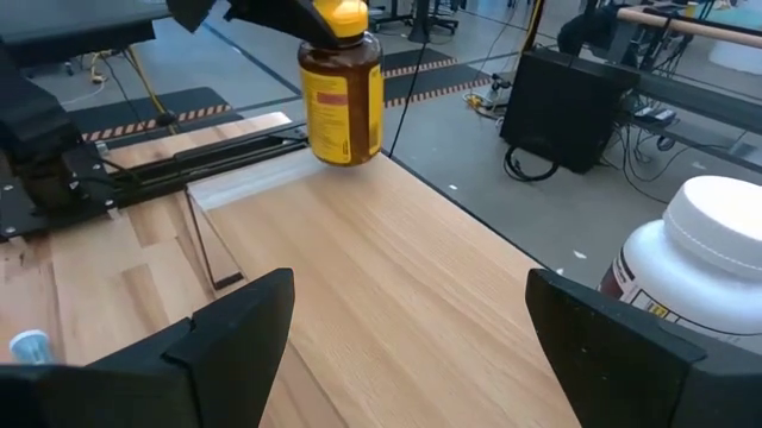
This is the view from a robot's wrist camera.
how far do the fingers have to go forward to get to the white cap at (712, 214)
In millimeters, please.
approximately 52 mm

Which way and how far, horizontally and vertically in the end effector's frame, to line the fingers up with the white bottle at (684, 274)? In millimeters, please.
right: 127 mm and down: 30 mm

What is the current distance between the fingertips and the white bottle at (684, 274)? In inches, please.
approximately 5.6 in

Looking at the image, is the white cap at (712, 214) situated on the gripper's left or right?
right

